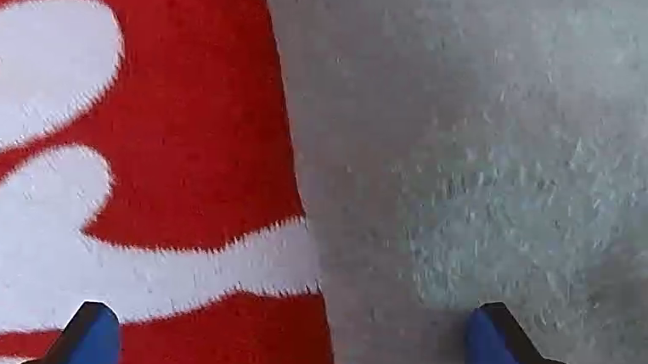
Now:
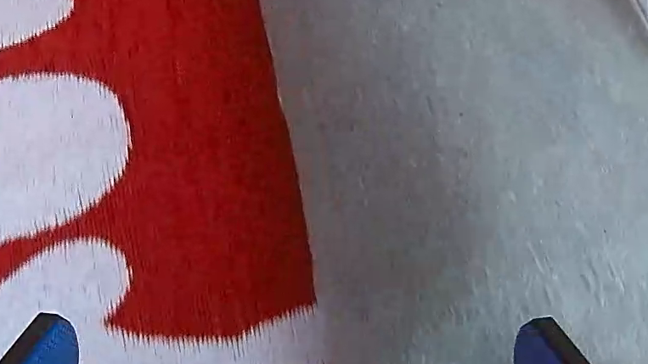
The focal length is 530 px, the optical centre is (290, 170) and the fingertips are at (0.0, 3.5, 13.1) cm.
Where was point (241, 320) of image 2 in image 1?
[225, 231]
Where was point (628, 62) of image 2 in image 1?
out of view
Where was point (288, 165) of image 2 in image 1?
[275, 73]
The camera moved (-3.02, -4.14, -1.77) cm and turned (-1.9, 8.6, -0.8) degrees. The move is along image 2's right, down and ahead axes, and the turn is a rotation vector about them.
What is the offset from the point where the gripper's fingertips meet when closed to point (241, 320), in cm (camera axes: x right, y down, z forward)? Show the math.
Same point in image 1: (225, 231)
Lens distortion: small
Without the rotation = (225, 231) rotated by (1.9, -8.6, 0.8) degrees = (142, 213)
Shift in y = 213 - 320 = -107 px
Pixels from centre = 213 - 170 = 43 px
Depth = (focal length * move down - pixels from centre * move ahead) / shift = (530 * (-4.14) - 43 * (-1.77)) / (-107) = (-2194.2 - (-76.11)) / (-107) = -2118.09 / (-107) = 19.8 cm
Right of the camera: about -1.9 cm
Down from the camera: about 5.8 cm
Offset = (right, down, depth) - fingertips = (-1.9, 5.8, 19.8) - (0.0, 3.5, 13.1) = (-1.9, 2.3, 6.7) cm
Between the fingers? no
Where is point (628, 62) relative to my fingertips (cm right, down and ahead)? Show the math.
Same point in image 1: out of view, so can't triangulate
Depth: about 18.8 cm
Right of the camera: about 14.4 cm
Down from the camera: about -4.6 cm
Offset = (right, down, depth) - fingertips = (14.4, -4.6, 18.8) - (0.0, 3.5, 13.1) = (14.4, -8.1, 5.7) cm
Between the fingers? no
